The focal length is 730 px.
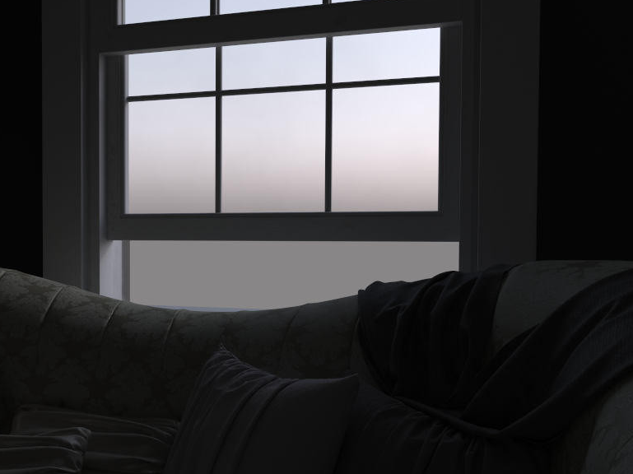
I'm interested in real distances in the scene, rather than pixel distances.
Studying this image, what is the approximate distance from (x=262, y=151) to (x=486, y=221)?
0.86m

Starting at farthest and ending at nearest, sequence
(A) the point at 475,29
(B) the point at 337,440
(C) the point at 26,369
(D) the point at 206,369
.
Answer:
(A) the point at 475,29
(C) the point at 26,369
(D) the point at 206,369
(B) the point at 337,440

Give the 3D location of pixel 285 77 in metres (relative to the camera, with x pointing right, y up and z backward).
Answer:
(-0.11, 0.58, -2.68)

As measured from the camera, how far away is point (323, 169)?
8.64 ft

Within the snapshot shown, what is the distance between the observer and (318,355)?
1943 mm

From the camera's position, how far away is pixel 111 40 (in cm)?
279

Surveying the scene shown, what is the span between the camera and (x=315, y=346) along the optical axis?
1.96 m

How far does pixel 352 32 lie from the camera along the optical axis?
2.55m

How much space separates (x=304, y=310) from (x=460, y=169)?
0.74 meters

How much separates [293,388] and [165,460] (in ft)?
1.66

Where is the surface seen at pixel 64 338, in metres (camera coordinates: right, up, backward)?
(-0.77, -0.31, -2.18)

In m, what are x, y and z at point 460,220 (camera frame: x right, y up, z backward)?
(0.47, 0.05, -2.42)

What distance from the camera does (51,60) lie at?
111 inches

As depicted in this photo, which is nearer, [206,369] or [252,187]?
[206,369]

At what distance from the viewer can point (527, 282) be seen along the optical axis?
66.6 inches

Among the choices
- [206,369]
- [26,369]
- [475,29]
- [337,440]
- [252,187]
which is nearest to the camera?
[337,440]

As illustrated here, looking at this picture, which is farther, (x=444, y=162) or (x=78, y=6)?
(x=78, y=6)

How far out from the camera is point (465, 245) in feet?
7.93

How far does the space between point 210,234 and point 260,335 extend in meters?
0.76

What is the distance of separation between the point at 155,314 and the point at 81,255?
70 centimetres

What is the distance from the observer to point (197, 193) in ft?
9.09

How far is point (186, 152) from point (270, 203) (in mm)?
396

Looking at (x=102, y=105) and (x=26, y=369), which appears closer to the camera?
(x=26, y=369)
